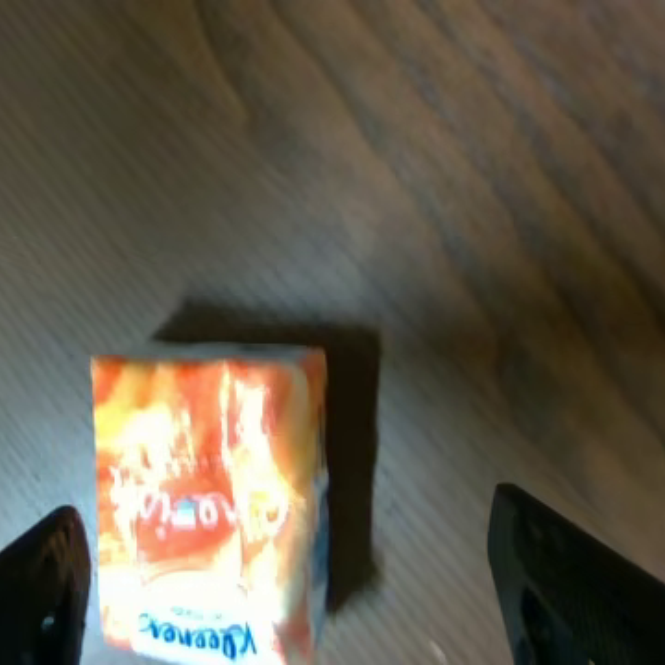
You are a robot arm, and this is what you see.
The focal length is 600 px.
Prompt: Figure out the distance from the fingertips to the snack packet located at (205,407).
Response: about 3.6cm

